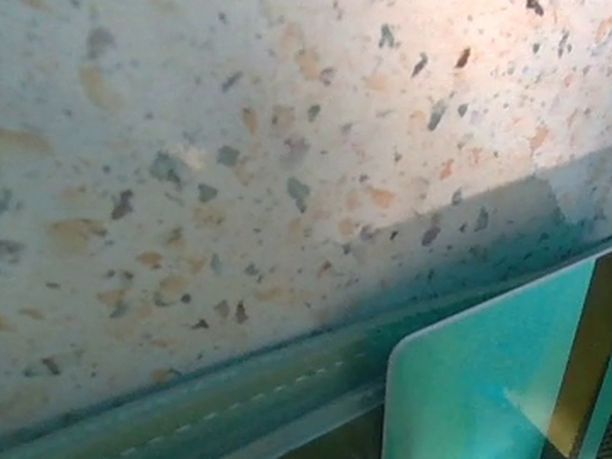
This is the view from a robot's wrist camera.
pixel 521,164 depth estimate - 9 cm
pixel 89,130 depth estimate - 6 cm
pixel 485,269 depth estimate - 10 cm
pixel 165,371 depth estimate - 7 cm
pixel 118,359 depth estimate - 7 cm
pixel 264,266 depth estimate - 7 cm
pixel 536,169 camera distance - 9 cm
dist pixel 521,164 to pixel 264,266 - 4 cm
